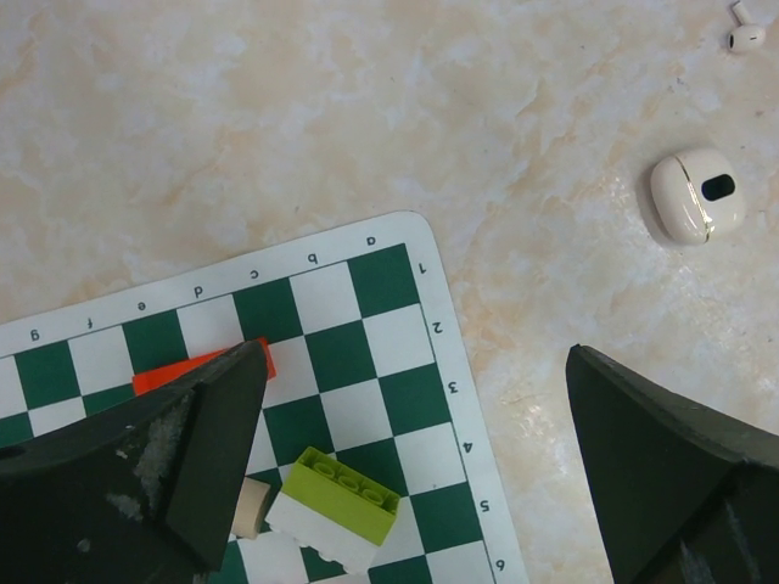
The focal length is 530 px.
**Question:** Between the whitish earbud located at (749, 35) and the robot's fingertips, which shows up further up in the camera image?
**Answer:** The whitish earbud located at (749, 35) is further up in the camera image.

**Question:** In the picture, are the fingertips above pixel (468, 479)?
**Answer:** Yes.

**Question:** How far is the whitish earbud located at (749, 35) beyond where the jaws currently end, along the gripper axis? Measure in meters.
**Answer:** 0.226 meters or so.

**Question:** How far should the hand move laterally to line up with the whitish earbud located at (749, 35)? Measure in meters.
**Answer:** 0.195 meters to the right, more or less.

